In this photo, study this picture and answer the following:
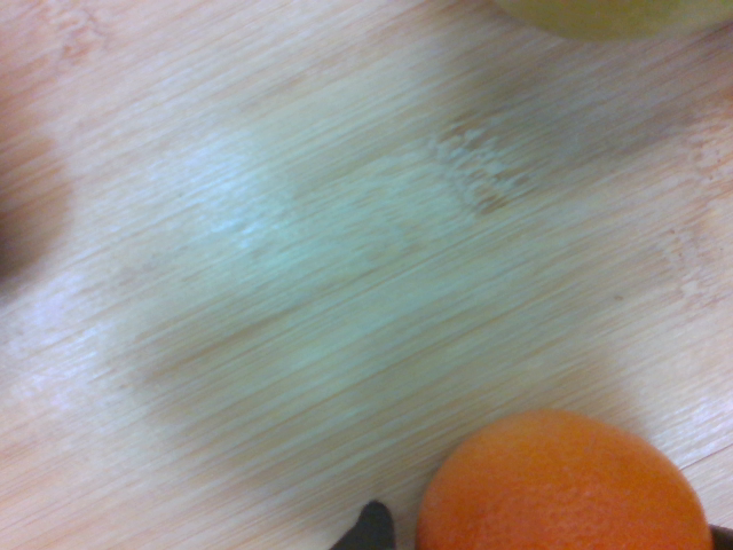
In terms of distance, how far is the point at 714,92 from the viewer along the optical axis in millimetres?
149

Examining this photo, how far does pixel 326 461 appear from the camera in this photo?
0.501 ft

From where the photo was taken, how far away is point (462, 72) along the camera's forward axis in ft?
0.47

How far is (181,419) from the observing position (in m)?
0.15

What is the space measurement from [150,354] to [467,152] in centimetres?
7.9

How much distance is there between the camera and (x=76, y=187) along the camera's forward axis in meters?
0.14

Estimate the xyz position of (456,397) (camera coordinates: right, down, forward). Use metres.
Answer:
(0.020, 0.027, 0.153)

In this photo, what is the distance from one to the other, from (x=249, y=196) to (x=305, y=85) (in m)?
0.03

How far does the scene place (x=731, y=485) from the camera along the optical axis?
0.16 m

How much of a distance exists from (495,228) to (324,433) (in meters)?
0.06

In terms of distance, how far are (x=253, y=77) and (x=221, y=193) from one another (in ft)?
0.08

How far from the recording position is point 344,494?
0.15 m

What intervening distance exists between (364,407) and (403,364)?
0.01 metres

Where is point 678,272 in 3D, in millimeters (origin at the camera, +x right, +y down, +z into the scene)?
(69, -1, 154)

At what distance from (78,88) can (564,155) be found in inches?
3.92

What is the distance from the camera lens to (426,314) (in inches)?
5.90

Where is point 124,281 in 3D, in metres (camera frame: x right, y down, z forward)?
(-0.050, 0.001, 0.143)

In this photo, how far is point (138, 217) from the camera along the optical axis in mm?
142
